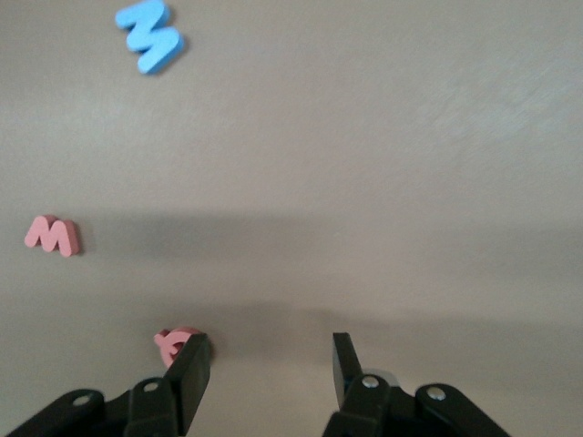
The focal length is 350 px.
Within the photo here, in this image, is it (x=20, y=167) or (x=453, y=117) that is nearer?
(x=453, y=117)

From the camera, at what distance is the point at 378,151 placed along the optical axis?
0.21 metres

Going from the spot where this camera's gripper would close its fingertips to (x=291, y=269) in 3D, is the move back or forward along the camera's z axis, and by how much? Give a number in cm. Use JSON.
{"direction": "forward", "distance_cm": 6.1}

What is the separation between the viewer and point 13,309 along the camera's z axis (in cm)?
25.9

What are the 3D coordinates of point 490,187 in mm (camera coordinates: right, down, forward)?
(114, -19, 202)

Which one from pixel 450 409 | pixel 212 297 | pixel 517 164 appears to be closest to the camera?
pixel 450 409

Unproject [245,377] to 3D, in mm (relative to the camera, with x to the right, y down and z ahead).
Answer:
(-33, 107, 239)

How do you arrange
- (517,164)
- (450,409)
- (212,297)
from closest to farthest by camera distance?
1. (450,409)
2. (517,164)
3. (212,297)

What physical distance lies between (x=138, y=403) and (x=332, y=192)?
14.9cm

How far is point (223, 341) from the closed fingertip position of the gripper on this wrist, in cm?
8.6

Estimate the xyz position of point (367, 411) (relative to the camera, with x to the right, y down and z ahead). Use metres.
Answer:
(0.021, 0.053, 0.097)

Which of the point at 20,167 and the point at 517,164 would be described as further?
the point at 20,167

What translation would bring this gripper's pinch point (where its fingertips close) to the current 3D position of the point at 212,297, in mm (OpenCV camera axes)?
(-43, -8, 71)

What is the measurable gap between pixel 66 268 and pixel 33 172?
70 mm

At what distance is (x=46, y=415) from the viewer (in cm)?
9.8

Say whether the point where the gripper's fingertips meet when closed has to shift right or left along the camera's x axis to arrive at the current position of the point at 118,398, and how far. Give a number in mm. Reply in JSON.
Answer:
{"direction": "left", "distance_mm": 46}

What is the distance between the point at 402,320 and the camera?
0.720 ft

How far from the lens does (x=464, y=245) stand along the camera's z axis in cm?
20.9

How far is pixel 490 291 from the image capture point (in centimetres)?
21.0

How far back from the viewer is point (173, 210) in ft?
0.76

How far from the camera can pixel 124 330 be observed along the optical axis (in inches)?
9.76

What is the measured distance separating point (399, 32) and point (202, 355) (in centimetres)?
19.8

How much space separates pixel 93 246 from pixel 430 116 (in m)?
0.23

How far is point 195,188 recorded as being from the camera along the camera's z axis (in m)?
0.23

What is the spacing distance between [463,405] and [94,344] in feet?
0.82
